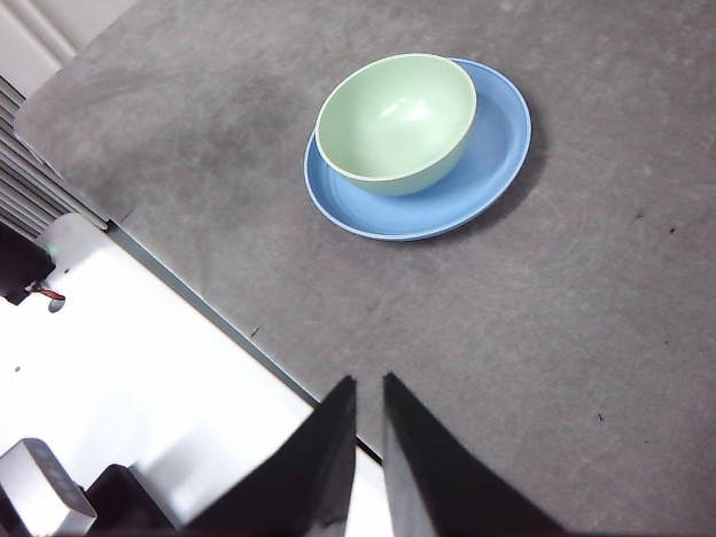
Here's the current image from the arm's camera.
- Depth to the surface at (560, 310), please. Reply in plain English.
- The camera is 14.4 in from the surface at (560, 310).
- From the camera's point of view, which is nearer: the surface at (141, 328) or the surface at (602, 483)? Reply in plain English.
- Should be the surface at (602, 483).
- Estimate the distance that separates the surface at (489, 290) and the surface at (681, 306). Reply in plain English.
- ~4.9 in
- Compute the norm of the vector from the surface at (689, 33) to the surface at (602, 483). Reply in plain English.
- Looks like 15.2 in.
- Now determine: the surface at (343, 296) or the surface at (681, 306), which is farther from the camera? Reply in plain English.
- The surface at (343, 296) is the more distant one.
